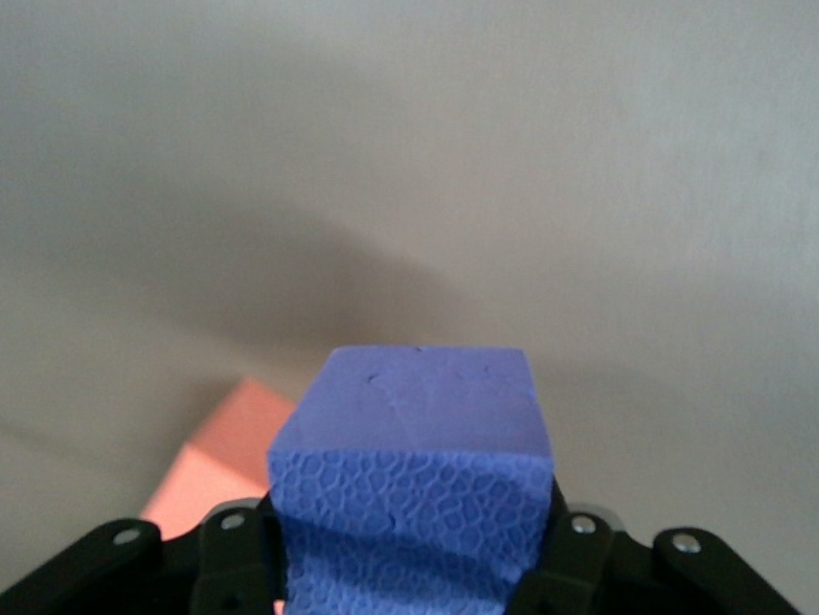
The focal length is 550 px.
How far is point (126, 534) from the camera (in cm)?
10.6
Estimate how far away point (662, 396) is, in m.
0.274
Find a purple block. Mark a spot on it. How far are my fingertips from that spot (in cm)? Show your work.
Where the fingertips would meet: pixel (423, 488), depth: about 16.4 cm
Purple block: pixel (411, 465), depth: about 11.2 cm
Ahead = object depth - fingertip depth = 11.2 - 16.4 = -5.2 cm
Right of the fingertips: about 0.1 cm
Down from the fingertips: about -2.4 cm
Distance = sqrt(ahead^2 + right^2 + down^2) = sqrt((-5.2)^2 + 0.1^2 + (-2.4)^2) = 5.7 cm
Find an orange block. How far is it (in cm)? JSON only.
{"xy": [218, 466], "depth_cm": 23.7}
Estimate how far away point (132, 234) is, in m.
0.267
